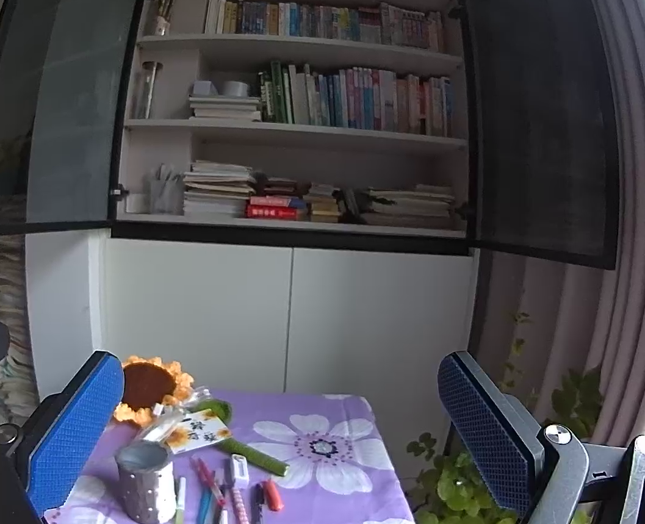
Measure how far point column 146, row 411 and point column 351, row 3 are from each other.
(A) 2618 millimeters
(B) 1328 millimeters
(B) 1328 millimeters
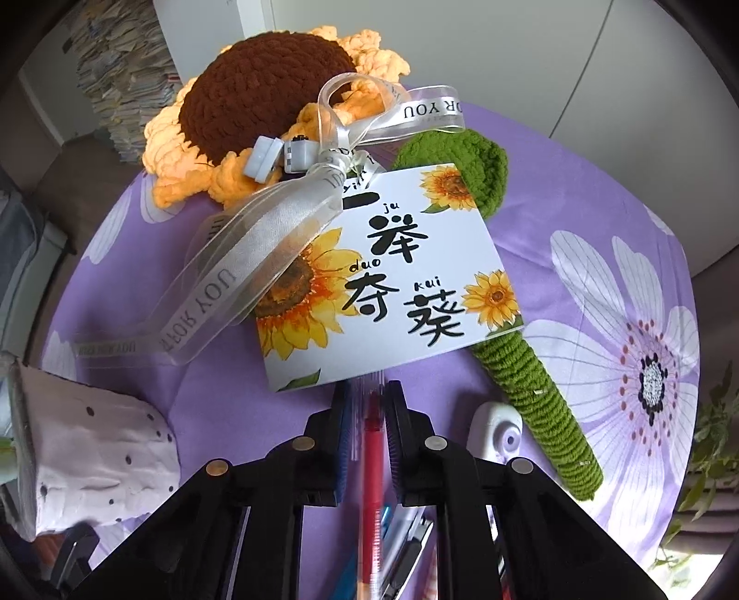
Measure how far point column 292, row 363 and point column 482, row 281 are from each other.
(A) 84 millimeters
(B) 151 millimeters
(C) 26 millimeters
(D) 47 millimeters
(A) 84 millimeters
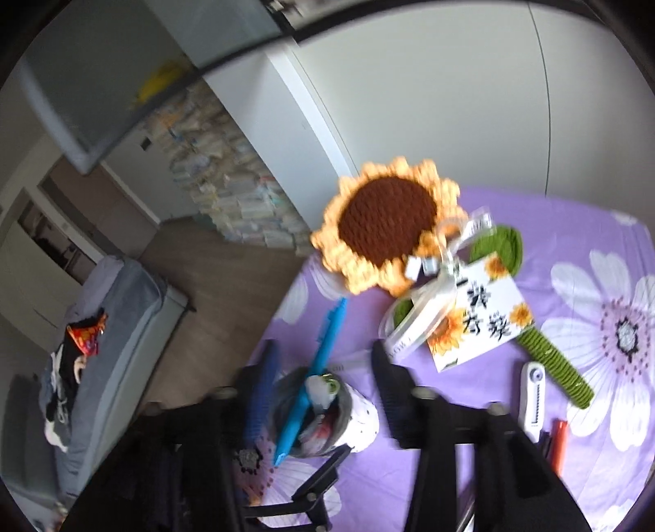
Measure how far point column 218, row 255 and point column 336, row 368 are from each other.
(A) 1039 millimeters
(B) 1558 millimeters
(B) 1558 millimeters
